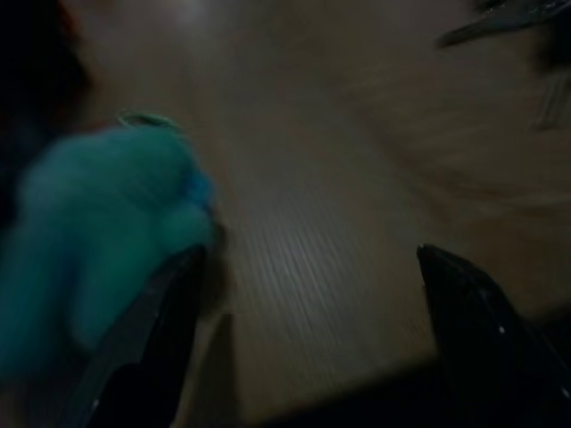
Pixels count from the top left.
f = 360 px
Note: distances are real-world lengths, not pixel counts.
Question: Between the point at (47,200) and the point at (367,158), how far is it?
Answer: 12.5 centimeters

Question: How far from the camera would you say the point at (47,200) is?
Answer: 10.4 centimeters

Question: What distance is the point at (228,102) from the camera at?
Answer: 20.5 centimeters

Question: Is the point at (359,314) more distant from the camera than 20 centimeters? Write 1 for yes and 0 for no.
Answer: 0

